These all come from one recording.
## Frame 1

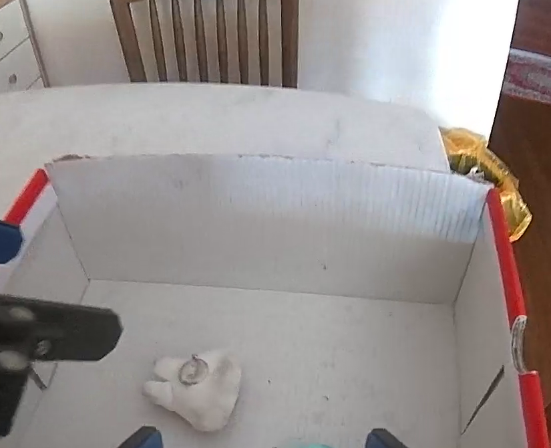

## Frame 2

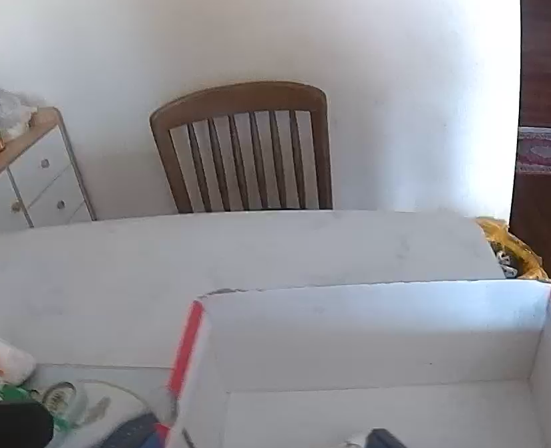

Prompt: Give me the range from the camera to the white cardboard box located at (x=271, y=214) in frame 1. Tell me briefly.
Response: 30.8 centimetres.

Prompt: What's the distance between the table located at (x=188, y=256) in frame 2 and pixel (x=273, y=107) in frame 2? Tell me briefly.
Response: It comes to 70.0 centimetres.

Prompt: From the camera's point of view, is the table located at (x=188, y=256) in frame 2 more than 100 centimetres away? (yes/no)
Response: No.

